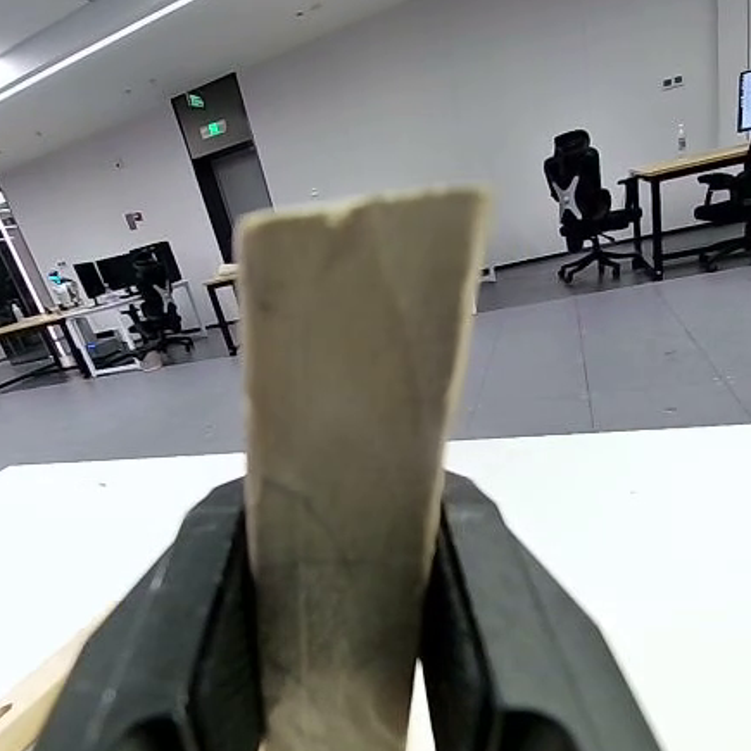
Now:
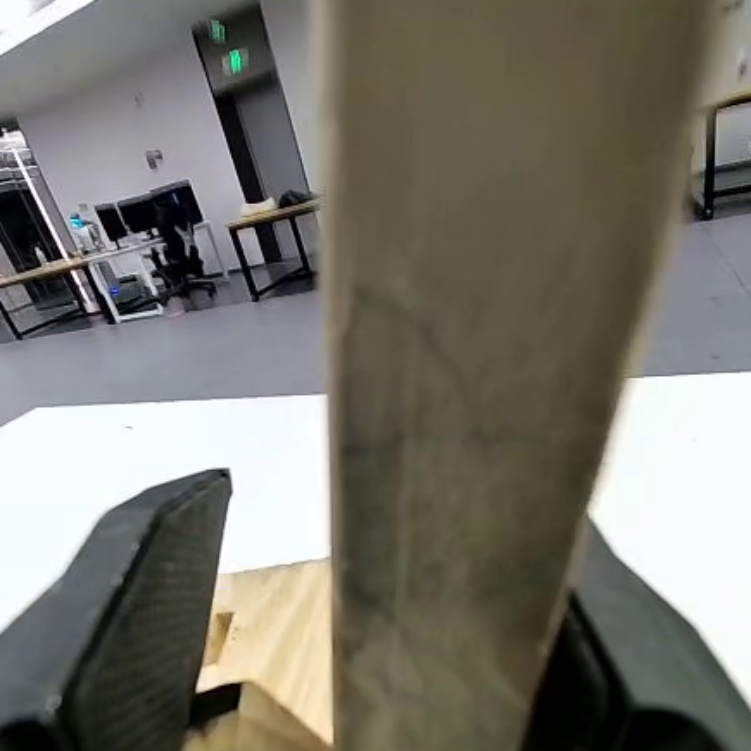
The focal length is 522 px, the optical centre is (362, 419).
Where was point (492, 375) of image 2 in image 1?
moved
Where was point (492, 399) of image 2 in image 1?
moved
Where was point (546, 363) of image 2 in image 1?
moved
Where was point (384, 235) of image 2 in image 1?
moved
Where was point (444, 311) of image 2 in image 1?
moved
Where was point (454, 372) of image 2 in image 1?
moved
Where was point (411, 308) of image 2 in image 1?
moved
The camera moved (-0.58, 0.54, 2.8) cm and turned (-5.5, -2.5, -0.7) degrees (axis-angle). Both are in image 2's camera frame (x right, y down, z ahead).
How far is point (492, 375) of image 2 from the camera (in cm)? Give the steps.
Same point in image 1: it moved, so can't triangulate
Estimated depth ≈ 4.6 cm
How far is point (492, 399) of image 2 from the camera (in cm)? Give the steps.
Same point in image 1: it moved, so can't triangulate
Estimated depth ≈ 4.7 cm
